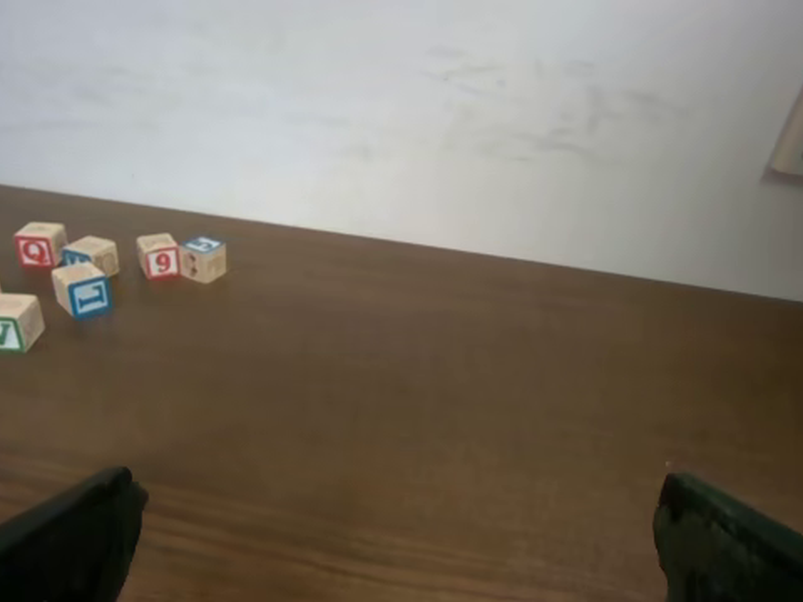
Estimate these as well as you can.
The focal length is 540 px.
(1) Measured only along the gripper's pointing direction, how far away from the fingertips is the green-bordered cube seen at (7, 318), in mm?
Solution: 256 millimeters.
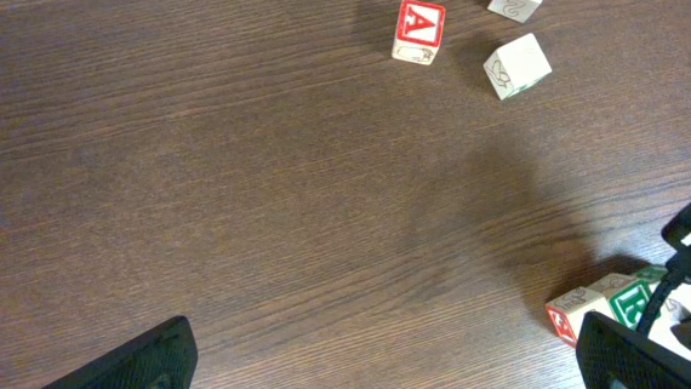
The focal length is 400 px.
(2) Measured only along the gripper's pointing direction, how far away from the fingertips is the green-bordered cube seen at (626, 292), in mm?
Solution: 140 millimeters.
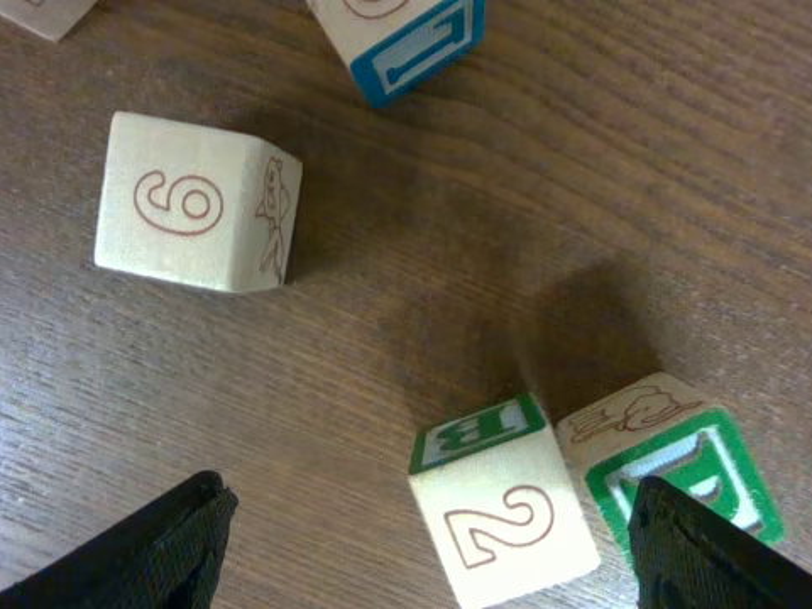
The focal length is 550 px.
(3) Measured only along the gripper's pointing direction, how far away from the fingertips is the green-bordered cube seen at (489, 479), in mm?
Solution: 11 millimeters.
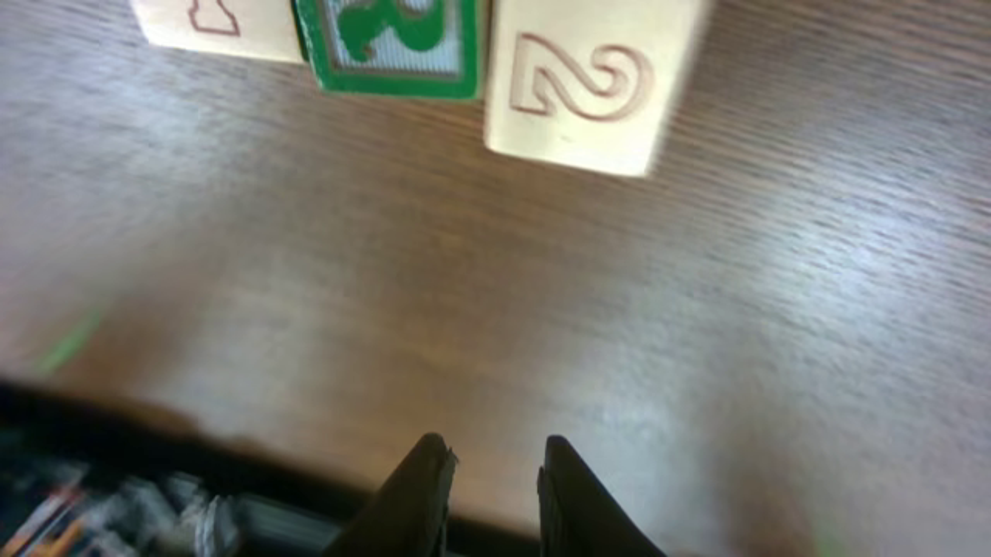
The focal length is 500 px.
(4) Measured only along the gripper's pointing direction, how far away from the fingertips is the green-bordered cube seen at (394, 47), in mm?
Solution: 16 millimeters.
